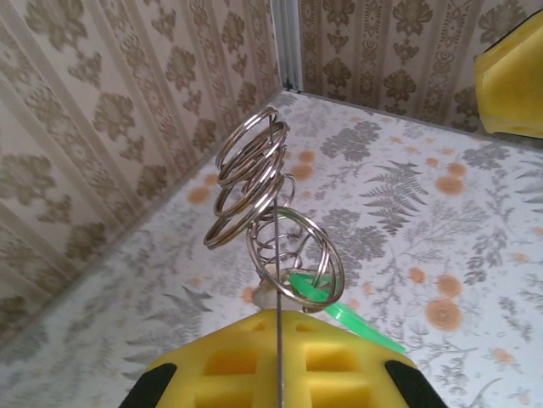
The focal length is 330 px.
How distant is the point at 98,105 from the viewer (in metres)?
0.451

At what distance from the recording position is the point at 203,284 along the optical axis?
1.507 feet

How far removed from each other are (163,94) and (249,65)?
22.6cm

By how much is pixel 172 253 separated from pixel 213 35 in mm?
380

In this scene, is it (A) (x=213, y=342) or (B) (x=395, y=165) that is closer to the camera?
(A) (x=213, y=342)

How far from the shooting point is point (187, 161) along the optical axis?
630 mm

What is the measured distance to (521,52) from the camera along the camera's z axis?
113 mm

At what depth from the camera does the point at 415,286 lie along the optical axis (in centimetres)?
42.0

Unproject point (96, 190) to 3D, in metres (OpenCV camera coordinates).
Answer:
(-0.267, -0.021, 0.492)

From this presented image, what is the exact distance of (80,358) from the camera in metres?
0.412

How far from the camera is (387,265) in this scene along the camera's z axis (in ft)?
1.455

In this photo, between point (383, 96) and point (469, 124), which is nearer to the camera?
point (469, 124)

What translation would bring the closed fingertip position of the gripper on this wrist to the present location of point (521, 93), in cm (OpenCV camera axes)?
(8.5, -7.4, 2.1)

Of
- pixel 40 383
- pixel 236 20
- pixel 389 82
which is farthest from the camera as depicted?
pixel 389 82

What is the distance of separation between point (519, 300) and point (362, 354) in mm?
435

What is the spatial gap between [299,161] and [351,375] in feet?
1.797

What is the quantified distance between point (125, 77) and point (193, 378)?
0.500m

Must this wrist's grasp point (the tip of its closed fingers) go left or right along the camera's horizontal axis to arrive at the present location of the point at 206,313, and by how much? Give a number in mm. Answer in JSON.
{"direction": "left", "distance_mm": 90}

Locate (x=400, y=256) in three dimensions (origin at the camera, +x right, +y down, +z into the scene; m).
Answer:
(0.171, 0.070, 0.450)

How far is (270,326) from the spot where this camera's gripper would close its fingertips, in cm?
1.5

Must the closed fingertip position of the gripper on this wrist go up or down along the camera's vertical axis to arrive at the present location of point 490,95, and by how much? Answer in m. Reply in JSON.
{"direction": "up", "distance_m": 0.072}

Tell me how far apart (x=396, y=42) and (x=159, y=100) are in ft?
1.462

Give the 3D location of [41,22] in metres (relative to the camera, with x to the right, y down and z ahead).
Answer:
(-0.259, -0.203, 0.365)

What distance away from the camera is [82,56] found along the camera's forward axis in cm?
41.2

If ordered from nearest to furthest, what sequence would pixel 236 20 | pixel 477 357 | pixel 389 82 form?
1. pixel 477 357
2. pixel 236 20
3. pixel 389 82

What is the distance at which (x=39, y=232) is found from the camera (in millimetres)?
443

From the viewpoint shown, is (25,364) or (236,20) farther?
(236,20)
